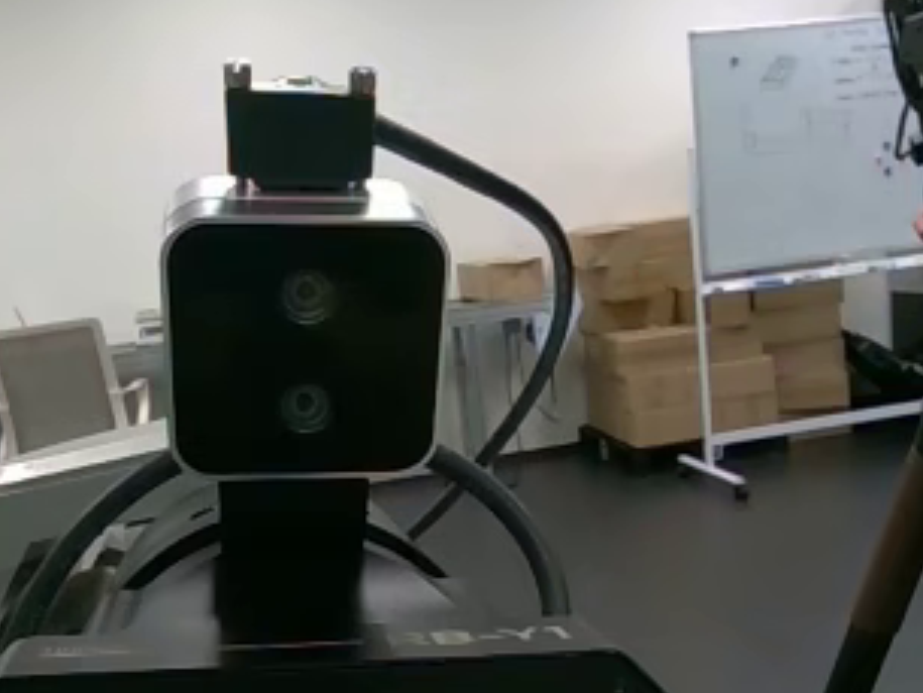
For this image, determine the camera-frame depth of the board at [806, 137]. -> 4284 mm
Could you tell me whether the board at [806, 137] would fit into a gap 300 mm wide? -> no
